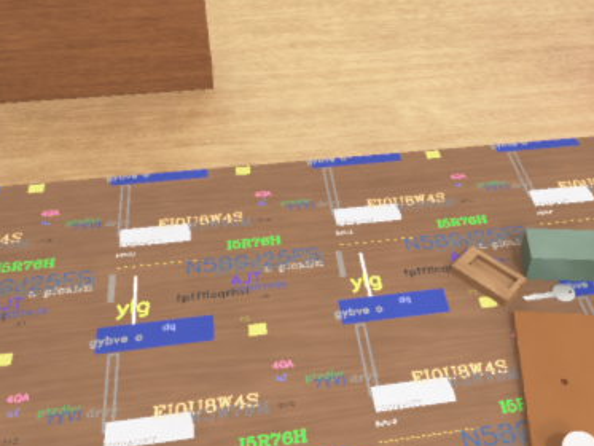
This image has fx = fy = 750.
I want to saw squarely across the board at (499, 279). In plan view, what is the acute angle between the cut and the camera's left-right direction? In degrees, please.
45°

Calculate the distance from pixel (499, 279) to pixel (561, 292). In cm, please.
6.5 cm

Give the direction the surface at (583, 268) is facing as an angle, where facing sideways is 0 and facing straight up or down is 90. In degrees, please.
1°

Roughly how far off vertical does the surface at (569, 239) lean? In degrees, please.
90°

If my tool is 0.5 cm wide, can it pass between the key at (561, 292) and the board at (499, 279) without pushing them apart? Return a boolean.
true

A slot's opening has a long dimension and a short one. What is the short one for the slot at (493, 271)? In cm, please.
1.9 cm

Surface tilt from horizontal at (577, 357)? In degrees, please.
0°

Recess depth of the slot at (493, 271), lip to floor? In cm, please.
0.7 cm

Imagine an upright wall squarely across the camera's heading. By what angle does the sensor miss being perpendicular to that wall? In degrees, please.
44°

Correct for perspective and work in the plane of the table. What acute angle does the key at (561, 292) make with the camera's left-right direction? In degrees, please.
6°

